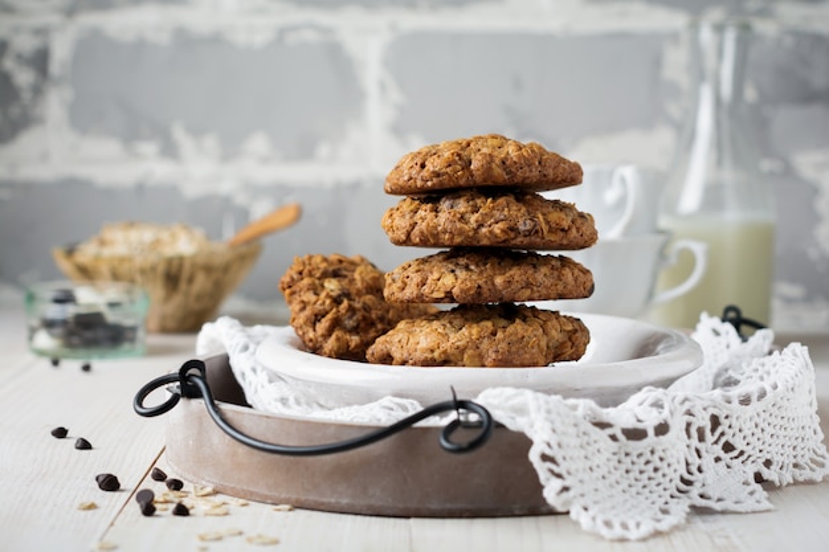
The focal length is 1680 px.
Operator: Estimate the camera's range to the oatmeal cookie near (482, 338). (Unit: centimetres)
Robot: Its depth is about 66.4 centimetres.
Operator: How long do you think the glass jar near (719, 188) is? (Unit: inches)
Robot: close to 7.1 inches
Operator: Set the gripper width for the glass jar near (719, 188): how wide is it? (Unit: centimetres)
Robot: My estimate is 6.6 centimetres.
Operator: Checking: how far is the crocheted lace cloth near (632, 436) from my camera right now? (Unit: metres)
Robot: That's 0.614 metres.
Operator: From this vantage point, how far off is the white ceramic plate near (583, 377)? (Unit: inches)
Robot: It's 24.9 inches away.
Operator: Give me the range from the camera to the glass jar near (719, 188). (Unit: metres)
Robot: The glass jar near (719, 188) sits about 1.046 metres away.
